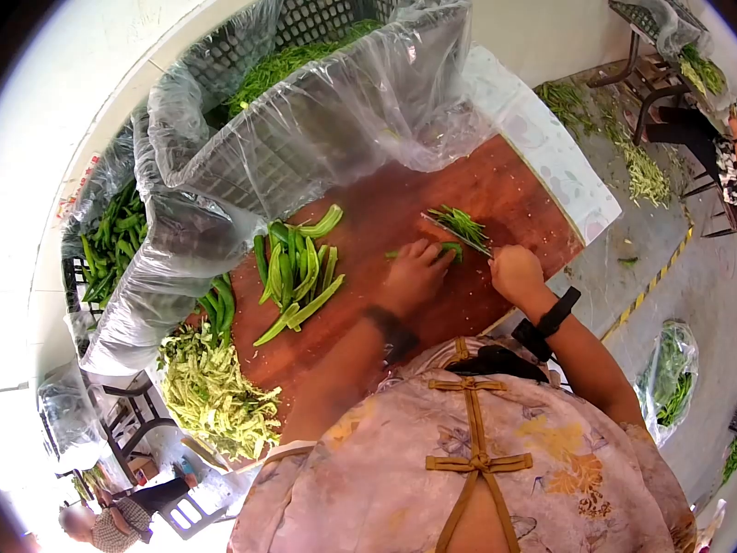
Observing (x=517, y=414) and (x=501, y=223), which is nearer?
(x=517, y=414)

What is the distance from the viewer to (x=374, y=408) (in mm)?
248

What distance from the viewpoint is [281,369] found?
0.53 m

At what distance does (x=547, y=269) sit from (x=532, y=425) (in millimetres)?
362

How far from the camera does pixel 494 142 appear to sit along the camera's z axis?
0.50 metres

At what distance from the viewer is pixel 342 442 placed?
231 millimetres

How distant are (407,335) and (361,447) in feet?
0.78

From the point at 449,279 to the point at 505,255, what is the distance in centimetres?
12.7

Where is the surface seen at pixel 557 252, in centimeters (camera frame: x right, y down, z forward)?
(35.9, -5.1, 45.3)

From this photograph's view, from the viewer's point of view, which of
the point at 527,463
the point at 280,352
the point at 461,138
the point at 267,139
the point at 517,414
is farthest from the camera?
the point at 280,352

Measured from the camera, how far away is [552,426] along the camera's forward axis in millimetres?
178

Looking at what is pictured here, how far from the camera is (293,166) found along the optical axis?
0.43 metres

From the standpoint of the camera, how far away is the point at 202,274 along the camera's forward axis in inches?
17.28

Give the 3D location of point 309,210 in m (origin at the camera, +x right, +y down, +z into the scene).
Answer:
(-0.116, -0.130, 0.540)

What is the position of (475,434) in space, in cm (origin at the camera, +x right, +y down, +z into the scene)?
(9.2, 13.8, 20.7)

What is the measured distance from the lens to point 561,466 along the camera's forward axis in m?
0.14

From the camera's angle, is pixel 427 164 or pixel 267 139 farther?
pixel 427 164

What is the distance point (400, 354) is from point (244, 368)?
1.118 feet

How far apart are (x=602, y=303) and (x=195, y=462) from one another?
2.48 metres

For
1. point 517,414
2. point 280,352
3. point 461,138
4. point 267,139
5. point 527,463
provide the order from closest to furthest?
point 527,463, point 517,414, point 267,139, point 461,138, point 280,352

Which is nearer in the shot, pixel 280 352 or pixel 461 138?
pixel 461 138

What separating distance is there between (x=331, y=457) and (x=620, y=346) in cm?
158.7

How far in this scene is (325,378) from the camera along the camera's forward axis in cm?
38.2
